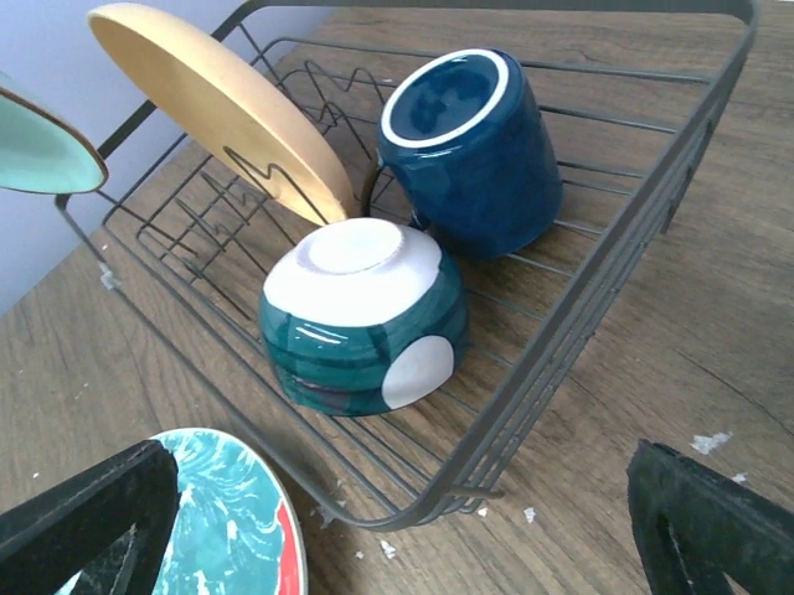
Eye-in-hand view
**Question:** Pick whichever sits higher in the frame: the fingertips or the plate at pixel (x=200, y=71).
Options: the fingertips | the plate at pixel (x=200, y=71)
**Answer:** the plate at pixel (x=200, y=71)

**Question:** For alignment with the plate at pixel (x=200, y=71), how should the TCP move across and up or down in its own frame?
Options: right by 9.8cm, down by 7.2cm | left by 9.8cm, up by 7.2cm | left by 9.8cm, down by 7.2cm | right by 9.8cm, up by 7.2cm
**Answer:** left by 9.8cm, up by 7.2cm

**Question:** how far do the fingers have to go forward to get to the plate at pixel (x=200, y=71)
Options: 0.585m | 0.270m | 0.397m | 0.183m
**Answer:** 0.183m

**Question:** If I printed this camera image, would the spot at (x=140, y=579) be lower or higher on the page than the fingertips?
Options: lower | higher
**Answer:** lower

